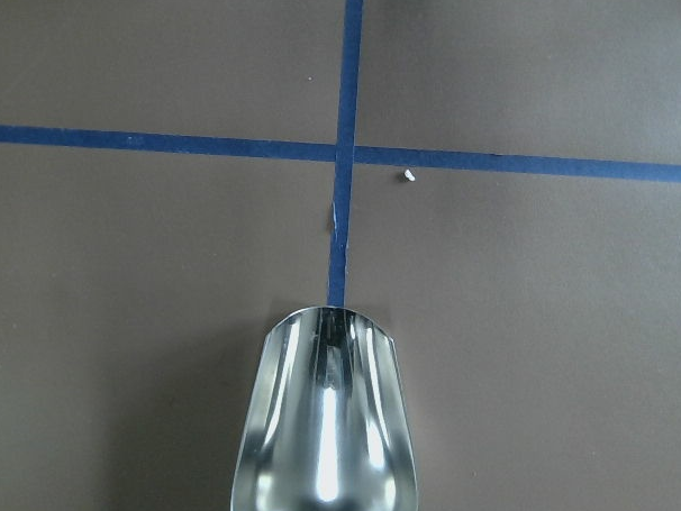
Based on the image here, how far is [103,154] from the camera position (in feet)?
0.971

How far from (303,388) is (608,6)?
0.280 m

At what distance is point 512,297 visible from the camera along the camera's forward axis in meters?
0.307

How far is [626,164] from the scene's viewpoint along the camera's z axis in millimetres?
305

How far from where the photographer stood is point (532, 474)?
31.2 centimetres

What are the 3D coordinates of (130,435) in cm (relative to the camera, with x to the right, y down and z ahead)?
(-12.3, 10.5, 30.3)

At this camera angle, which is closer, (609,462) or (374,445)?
(374,445)

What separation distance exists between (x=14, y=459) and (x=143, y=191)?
0.573 feet

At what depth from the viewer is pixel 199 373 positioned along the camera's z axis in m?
0.303

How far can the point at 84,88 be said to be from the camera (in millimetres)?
294

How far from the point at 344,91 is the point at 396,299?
124 millimetres

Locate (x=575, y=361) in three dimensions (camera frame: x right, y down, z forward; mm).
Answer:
(140, 63, 310)

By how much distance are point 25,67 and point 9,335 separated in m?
0.154

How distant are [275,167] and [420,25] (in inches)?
4.60

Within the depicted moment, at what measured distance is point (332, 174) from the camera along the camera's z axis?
0.985 feet

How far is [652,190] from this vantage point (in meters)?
0.306

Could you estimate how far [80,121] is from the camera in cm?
29.5

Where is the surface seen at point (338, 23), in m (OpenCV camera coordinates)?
(-0.001, -0.133, 0.297)

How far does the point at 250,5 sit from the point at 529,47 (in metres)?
0.163
